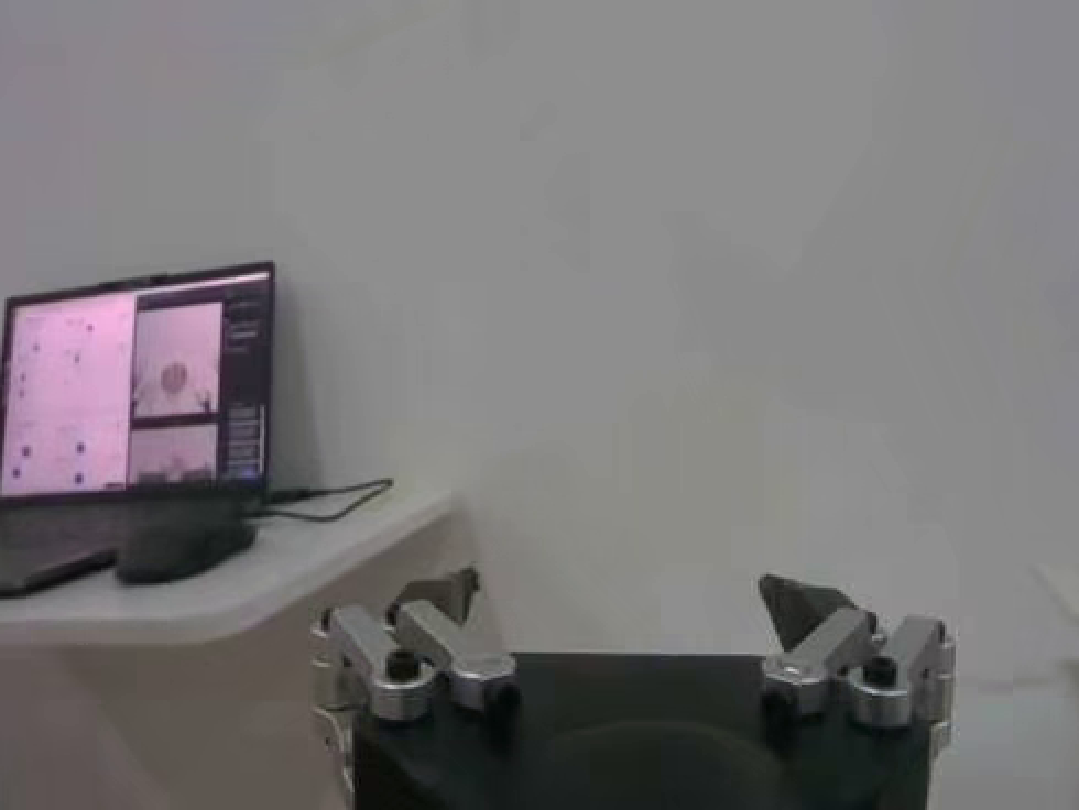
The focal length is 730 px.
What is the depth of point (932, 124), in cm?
61.8
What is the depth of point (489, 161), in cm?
71.6
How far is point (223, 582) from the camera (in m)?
0.479
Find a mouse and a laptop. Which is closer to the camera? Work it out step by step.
Mouse: at (177, 553), depth ≈ 49.3 cm
Laptop: at (133, 443), depth ≈ 77.1 cm
Depths: 49.3 < 77.1
Answer: mouse
